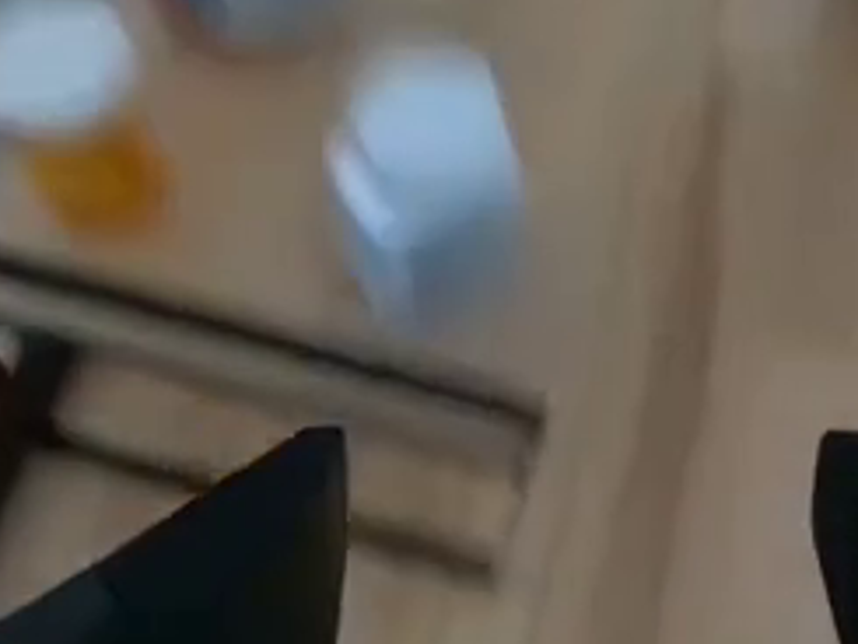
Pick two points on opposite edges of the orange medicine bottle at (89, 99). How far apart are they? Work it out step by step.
Physical size ≈ 3.9 cm
Endpoints: (9, 139), (138, 75)
Size in pixels = √((138 - 9)² + (139 - 75)²) = 144 px
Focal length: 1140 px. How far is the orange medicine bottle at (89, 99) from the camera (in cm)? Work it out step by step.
Distance from the camera = focal length × physical size / size in pixels = 1140 × 3.9 / 144 = 30.9 cm
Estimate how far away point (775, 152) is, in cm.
58.1
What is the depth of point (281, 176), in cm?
38.0
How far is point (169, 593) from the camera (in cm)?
7.1
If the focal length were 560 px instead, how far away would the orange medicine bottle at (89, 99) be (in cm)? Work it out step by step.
Distance from the camera = focal length × physical size / size in pixels = 560 × 3.9 / 144 = 15.2 cm
